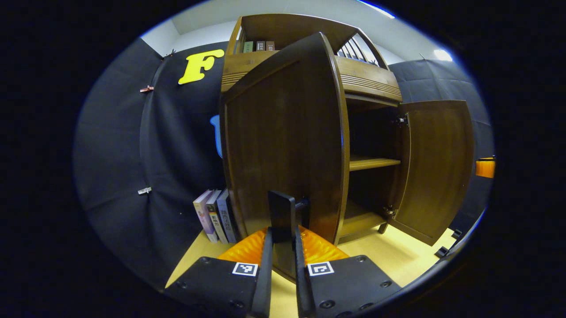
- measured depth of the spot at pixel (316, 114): 4.5 in
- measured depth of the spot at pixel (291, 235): 3.9 in
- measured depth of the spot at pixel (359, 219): 19.5 in
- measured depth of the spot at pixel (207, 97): 25.3 in
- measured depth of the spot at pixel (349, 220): 20.0 in
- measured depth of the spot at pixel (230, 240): 20.5 in
